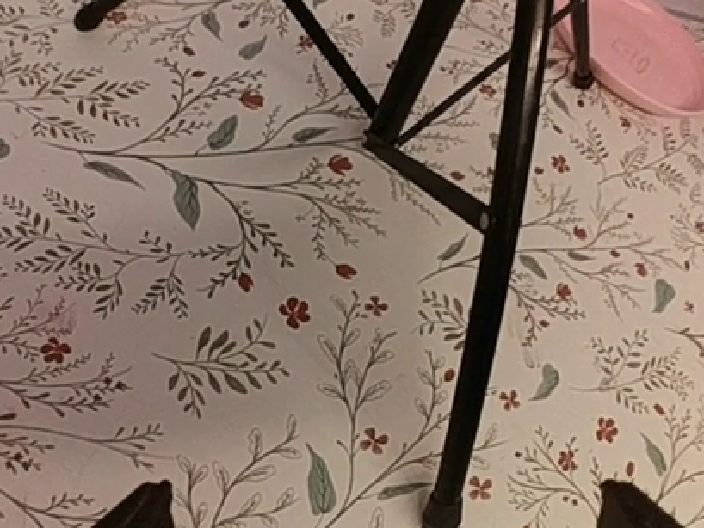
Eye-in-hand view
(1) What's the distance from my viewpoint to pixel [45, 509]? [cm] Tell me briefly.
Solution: Approximately 23.4cm.
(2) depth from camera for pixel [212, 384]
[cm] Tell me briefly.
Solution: 28.4cm or so.
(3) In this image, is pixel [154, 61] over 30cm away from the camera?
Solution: yes
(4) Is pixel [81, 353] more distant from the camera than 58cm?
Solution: no
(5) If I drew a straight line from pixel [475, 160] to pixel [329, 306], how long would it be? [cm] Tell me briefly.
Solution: About 15.7cm apart.
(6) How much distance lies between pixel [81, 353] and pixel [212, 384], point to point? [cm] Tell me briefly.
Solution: approx 6.9cm
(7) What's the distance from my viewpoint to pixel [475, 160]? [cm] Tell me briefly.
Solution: Maybe 39.6cm.
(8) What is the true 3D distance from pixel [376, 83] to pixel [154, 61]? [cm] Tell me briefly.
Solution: Roughly 15.9cm.
